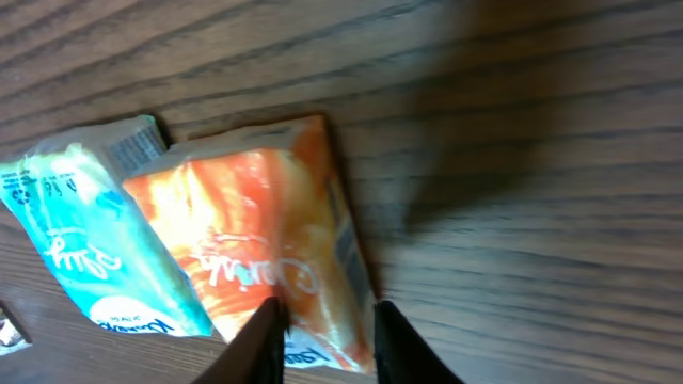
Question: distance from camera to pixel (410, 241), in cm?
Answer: 10.6

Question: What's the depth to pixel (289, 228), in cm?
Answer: 8.3

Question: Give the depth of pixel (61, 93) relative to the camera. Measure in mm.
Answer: 117

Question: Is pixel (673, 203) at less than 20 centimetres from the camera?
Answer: Yes

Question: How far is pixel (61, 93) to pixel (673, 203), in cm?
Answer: 17.9

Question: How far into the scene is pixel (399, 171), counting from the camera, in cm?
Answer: 9.5

